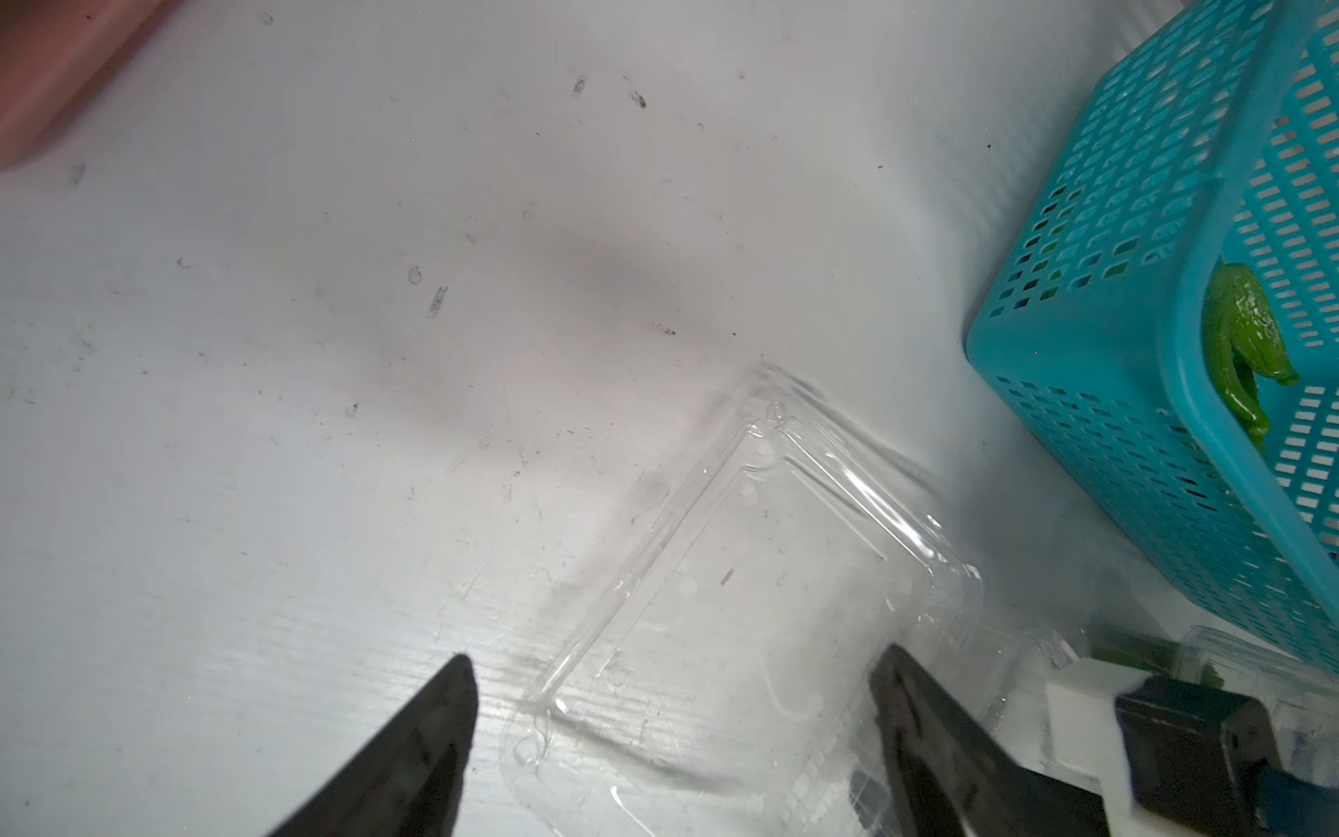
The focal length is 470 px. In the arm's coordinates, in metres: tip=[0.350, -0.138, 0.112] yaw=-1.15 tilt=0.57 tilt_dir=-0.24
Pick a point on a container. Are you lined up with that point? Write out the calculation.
Container: pixel (694, 722)
Spot straight below the gripper: (577, 541)
Offset right in the picture ≈ 0.050 m
Offset up in the picture ≈ -0.081 m
Picture right, in the arm's axes = (cos(yaw), sin(yaw)) = (cos(-1.15), sin(-1.15)) = (0.408, -0.913)
Picture up, in the arm's axes = (-sin(yaw), cos(yaw)) = (0.913, 0.408)
Move = offset right · picture right + offset up · picture up = 0.050 · (0.408, -0.913) + (-0.081) · (0.913, 0.408) = (-0.054, -0.079) m
Target = tip + move = (0.350, -0.138) + (-0.054, -0.079) = (0.296, -0.217) m
Length of the move = √((-0.054)² + (-0.079)²) = 0.096 m
Lined up (within 0.02 m)? 0.096 ≥ 0.02, so no
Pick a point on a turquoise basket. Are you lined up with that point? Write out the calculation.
Turquoise basket: pixel (1113, 361)
Spot straight below the gripper: (577, 541)
Offset right in the picture ≈ 0.182 m
Offset up in the picture ≈ 0.064 m
Picture right, in the arm's axes = (cos(yaw), sin(yaw)) = (cos(-1.15), sin(-1.15)) = (0.408, -0.913)
Picture up, in the arm's axes = (-sin(yaw), cos(yaw)) = (0.913, 0.408)
Move = offset right · picture right + offset up · picture up = 0.182 · (0.408, -0.913) + 0.064 · (0.913, 0.408) = (0.133, -0.140) m
Target = tip + move = (0.350, -0.138) + (0.133, -0.140) = (0.483, -0.278) m
Length of the move = √(0.133² + (-0.140)²) = 0.193 m
Lined up (within 0.02 m)? 0.193 ≥ 0.02, so no
